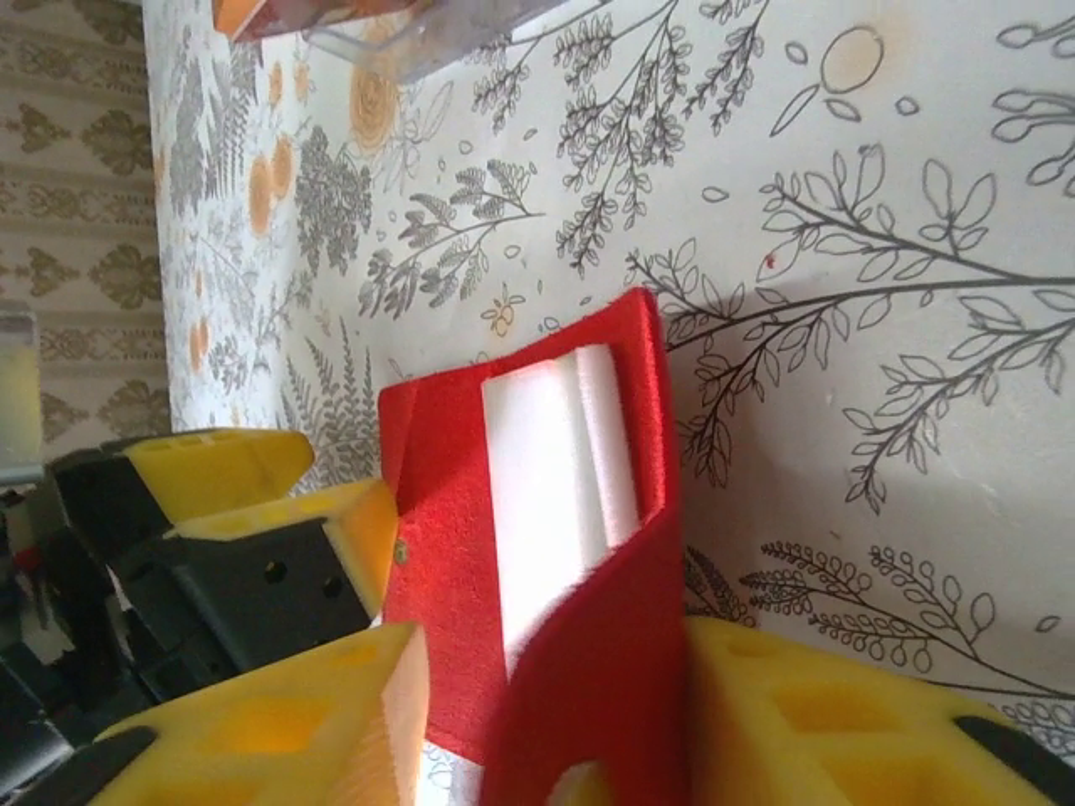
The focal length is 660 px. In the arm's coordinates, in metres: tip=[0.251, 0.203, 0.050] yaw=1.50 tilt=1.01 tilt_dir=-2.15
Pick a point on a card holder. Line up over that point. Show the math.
Card holder: pixel (555, 554)
Where the gripper would land: (724, 599)
Error right in the image ≈ -0.034 m
Error up in the image ≈ 0.004 m
Image right, in the arm's axes = (cos(yaw), sin(yaw)) = (cos(1.50), sin(1.50)) = (0.071, 0.997)
Image up, in the arm's axes = (-sin(yaw), cos(yaw)) = (-0.997, 0.071)
Move = error right * image right + error up * image up = -0.034 * (0.071, 0.997) + 0.004 * (-0.997, 0.071) = (-0.006, -0.034) m
Target = tip + move = (0.251, 0.203) + (-0.006, -0.034) = (0.245, 0.169) m
Length of the move = sqrt((-0.006)^2 + (-0.034)^2) = 0.035 m
Already lined up (within 0.02 m)? 0.035 >= 0.02, so no
